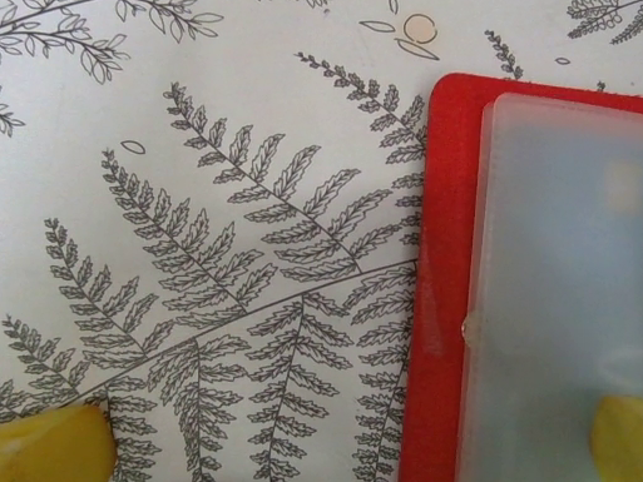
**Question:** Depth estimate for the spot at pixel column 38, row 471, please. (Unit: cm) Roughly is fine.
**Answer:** Around 8 cm.

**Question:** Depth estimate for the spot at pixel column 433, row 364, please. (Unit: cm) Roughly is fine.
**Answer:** Around 10 cm.

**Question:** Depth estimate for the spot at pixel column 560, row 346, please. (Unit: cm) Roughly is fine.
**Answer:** Around 10 cm.

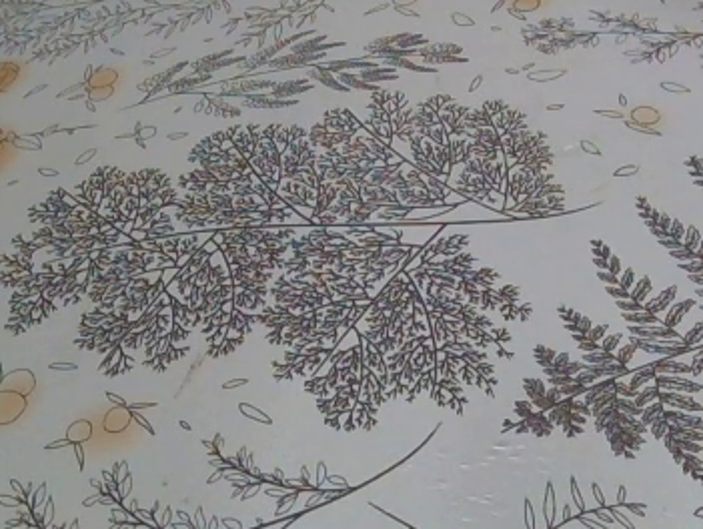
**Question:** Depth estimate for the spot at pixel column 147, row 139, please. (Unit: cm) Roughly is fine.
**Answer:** Around 24 cm.

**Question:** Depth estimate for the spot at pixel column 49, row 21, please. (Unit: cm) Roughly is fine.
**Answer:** Around 29 cm.

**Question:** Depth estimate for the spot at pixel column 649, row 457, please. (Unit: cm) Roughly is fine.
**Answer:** Around 16 cm.

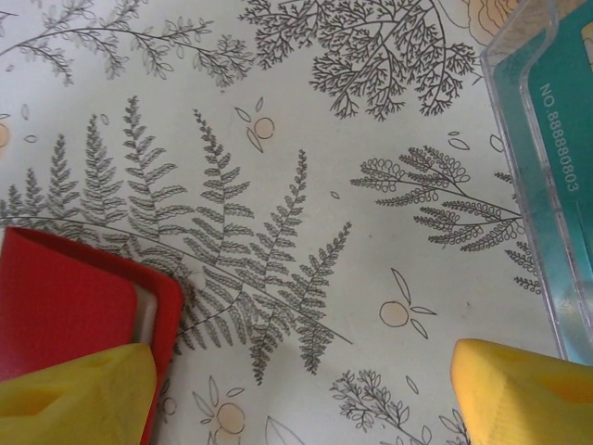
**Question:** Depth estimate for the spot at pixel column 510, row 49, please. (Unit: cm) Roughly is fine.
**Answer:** Around 10 cm.

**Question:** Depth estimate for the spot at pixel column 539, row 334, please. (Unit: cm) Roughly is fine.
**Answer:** Around 10 cm.

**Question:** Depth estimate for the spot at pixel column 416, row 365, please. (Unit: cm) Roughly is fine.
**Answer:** Around 11 cm.

